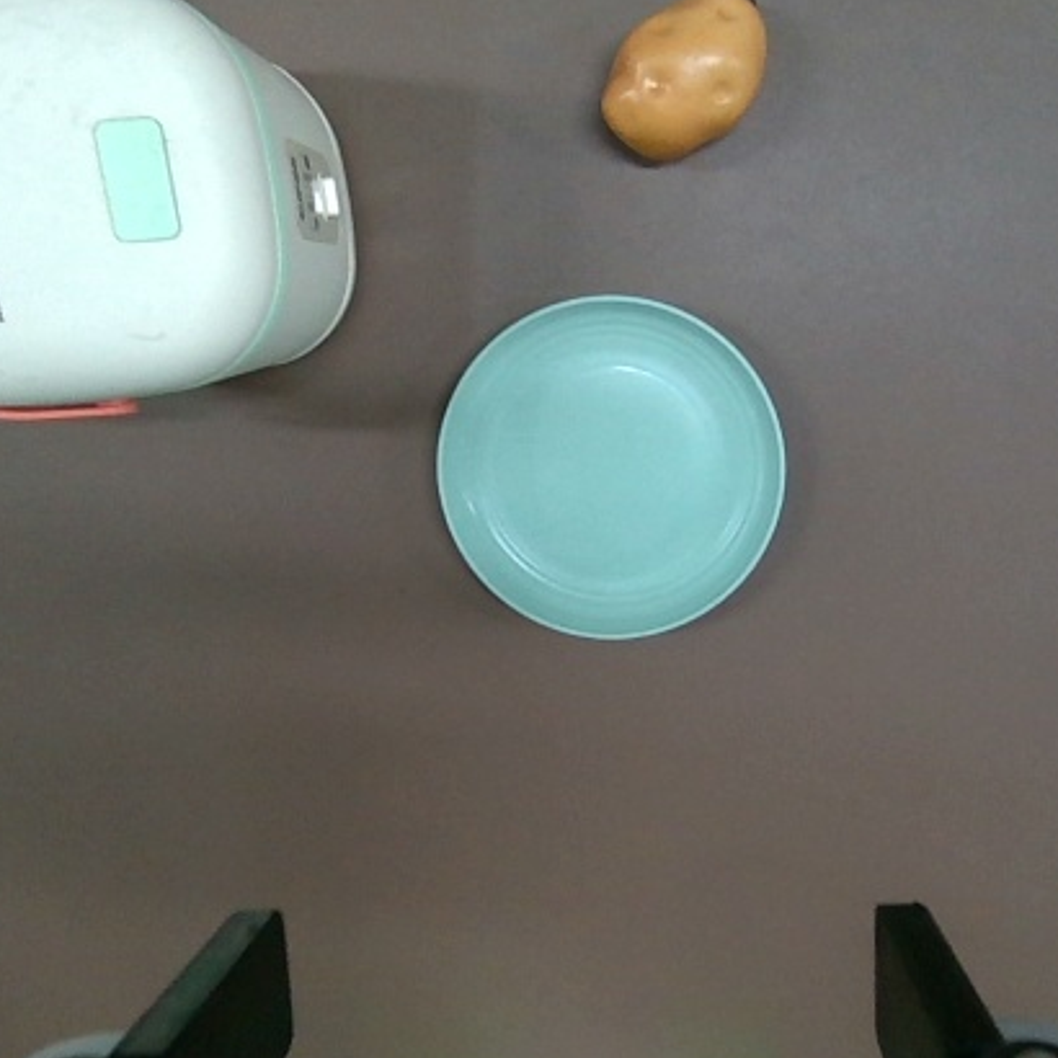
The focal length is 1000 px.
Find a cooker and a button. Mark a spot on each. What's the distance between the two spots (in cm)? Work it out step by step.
Cooker: pixel (63, 179), depth ≈ 37.4 cm
Button: pixel (140, 179), depth ≈ 37.4 cm
Offset across the image ≈ 2.9 cm
Depth offset = 37.4 − 37.4 = 0.0 cm
Straight-line distance = √(offset across the image² + depth offset²) = √(2.9² + 0.0²) = 2.9 cm
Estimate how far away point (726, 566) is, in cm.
58.4
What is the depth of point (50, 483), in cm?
59.3
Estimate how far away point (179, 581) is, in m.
0.607
